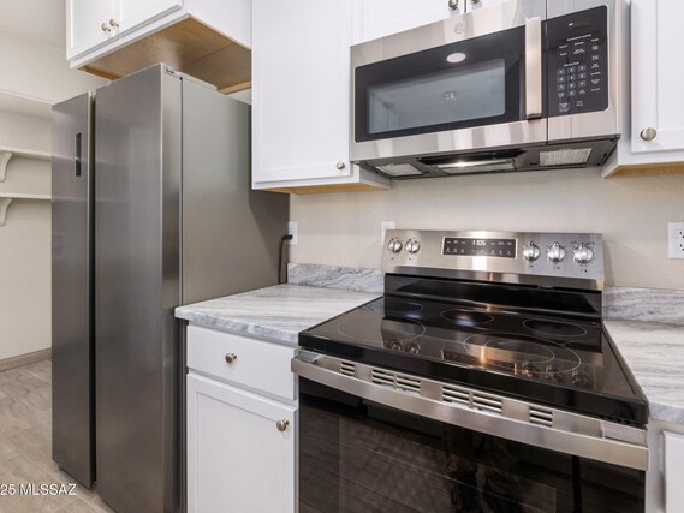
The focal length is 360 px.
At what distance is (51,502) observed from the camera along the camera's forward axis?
5.51ft

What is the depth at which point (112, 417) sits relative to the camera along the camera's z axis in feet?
5.10

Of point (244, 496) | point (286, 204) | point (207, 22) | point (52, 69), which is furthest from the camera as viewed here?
point (52, 69)

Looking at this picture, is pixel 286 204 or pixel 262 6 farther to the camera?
pixel 286 204

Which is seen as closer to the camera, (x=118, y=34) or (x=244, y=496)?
(x=244, y=496)

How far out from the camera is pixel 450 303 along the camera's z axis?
1416mm

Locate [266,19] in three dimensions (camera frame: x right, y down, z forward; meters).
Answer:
(-0.33, -1.02, 1.57)

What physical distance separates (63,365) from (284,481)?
1.34 metres

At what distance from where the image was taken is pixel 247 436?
1217 mm

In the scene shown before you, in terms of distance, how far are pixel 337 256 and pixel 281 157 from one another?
0.56 metres

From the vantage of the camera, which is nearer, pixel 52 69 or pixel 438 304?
pixel 438 304

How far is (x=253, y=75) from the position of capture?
5.34 feet

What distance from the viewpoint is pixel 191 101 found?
1.44m

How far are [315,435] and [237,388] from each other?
356 millimetres

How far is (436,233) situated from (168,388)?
3.93ft

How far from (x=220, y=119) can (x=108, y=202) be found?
579mm

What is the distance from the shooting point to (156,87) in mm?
1339

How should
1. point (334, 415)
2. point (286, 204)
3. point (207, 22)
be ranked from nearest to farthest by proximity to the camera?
point (334, 415) < point (207, 22) < point (286, 204)

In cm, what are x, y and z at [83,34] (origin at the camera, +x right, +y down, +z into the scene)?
(-129, -111, 185)

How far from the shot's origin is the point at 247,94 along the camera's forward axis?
2248 millimetres

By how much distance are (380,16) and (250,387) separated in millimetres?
1380

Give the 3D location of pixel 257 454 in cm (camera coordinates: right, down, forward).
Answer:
(-27, 65, 119)

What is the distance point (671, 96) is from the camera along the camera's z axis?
891mm
